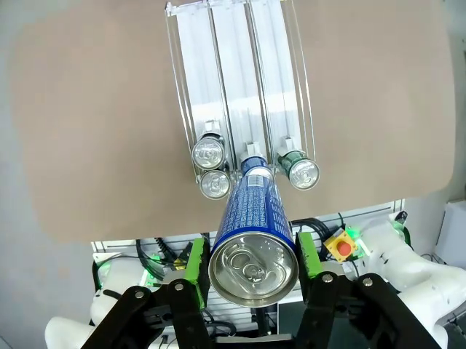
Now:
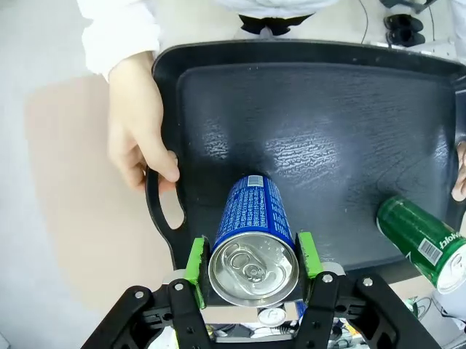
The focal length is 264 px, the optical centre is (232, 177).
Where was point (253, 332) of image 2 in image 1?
hidden
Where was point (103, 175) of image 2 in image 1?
[65, 86]
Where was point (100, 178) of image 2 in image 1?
[63, 89]
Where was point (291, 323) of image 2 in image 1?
hidden
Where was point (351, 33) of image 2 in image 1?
out of view
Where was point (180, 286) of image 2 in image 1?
on the gripper
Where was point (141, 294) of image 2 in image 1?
on the gripper
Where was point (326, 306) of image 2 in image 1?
on the gripper
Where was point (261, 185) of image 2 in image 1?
on the gripper
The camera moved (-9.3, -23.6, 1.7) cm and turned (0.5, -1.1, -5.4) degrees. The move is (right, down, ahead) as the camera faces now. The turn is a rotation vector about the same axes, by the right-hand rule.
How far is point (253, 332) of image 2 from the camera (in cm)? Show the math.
Match in image 1: hidden, so can't triangulate
Depth by eye ≈ 78.2 cm
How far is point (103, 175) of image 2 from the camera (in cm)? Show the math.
Match in image 1: (65, 86)
Lens distortion: too large to triangulate
Depth by eye ≈ 48.8 cm
